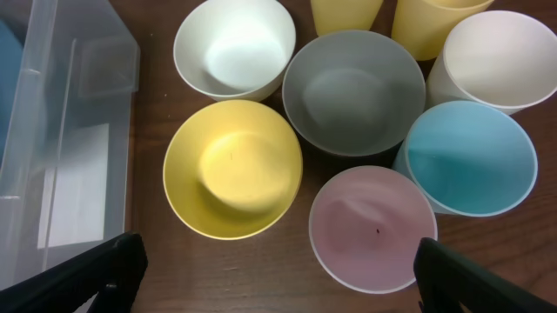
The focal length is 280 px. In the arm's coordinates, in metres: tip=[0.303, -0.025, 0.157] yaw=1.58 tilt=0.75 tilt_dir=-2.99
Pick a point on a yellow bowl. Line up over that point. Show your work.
Yellow bowl: pixel (232, 169)
Where the gripper would land: (301, 250)
Error right in the image ≈ -0.065 m
Error up in the image ≈ 0.076 m
Image right, in the arm's axes = (cos(yaw), sin(yaw)) = (cos(1.58), sin(1.58)) = (-0.009, 1.000)
Image up, in the arm's axes = (-sin(yaw), cos(yaw)) = (-1.000, -0.009)
Move = error right · image right + error up · image up = -0.065 · (-0.009, 1.000) + 0.076 · (-1.000, -0.009) = (-0.075, -0.066) m
New position = tip + move = (0.303, -0.025) + (-0.075, -0.066) = (0.228, -0.091) m
Length of the move = √((-0.075)² + (-0.066)²) = 0.100 m
Lined up before the move (within 0.02 m)? 0.100 ≥ 0.02, so no
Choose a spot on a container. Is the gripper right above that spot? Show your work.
Container: pixel (64, 162)
Where the gripper would land: (301, 250)
Error right in the image ≈ -0.252 m
Error up in the image ≈ 0.088 m
Image right, in the arm's axes = (cos(yaw), sin(yaw)) = (cos(1.58), sin(1.58)) = (-0.009, 1.000)
Image up, in the arm's axes = (-sin(yaw), cos(yaw)) = (-1.000, -0.009)
Move = error right · image right + error up · image up = -0.252 · (-0.009, 1.000) + 0.088 · (-1.000, -0.009) = (-0.086, -0.253) m
New position = tip + move = (0.303, -0.025) + (-0.086, -0.253) = (0.217, -0.278) m
Length of the move = √((-0.086)² + (-0.253)²) = 0.267 m
Lined up (within 0.02 m)? 0.267 ≥ 0.02, so no
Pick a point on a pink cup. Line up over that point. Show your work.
Pink cup: pixel (372, 217)
Where the gripper would land: (301, 250)
Error right in the image ≈ 0.063 m
Error up in the image ≈ 0.028 m
Image right, in the arm's axes = (cos(yaw), sin(yaw)) = (cos(1.58), sin(1.58)) = (-0.009, 1.000)
Image up, in the arm's axes = (-sin(yaw), cos(yaw)) = (-1.000, -0.009)
Move = error right · image right + error up · image up = 0.063 · (-0.009, 1.000) + 0.028 · (-1.000, -0.009) = (-0.029, 0.063) m
New position = tip + move = (0.303, -0.025) + (-0.029, 0.063) = (0.274, 0.038) m
Length of the move = √((-0.029)² + 0.063²) = 0.069 m
Lined up before the move (within 0.02 m)? 0.069 ≥ 0.02, so no
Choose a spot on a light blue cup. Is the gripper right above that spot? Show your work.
Light blue cup: pixel (466, 159)
Where the gripper would land: (301, 250)
Error right in the image ≈ 0.140 m
Error up in the image ≈ 0.073 m
Image right, in the arm's axes = (cos(yaw), sin(yaw)) = (cos(1.58), sin(1.58)) = (-0.009, 1.000)
Image up, in the arm's axes = (-sin(yaw), cos(yaw)) = (-1.000, -0.009)
Move = error right · image right + error up · image up = 0.140 · (-0.009, 1.000) + 0.073 · (-1.000, -0.009) = (-0.074, 0.139) m
New position = tip + move = (0.303, -0.025) + (-0.074, 0.139) = (0.229, 0.114) m
Length of the move = √((-0.074)² + 0.139²) = 0.157 m
Lined up (within 0.02 m)? 0.157 ≥ 0.02, so no
